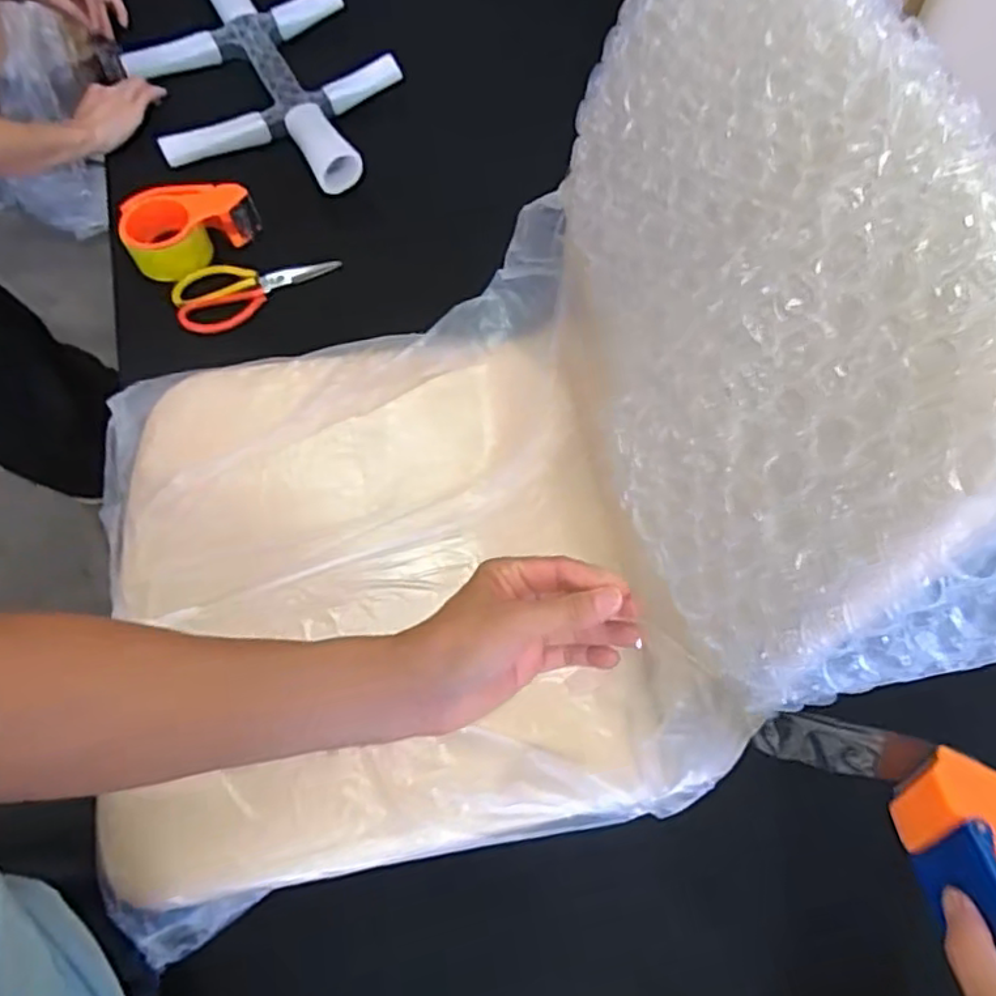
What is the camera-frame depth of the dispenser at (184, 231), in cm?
87.8
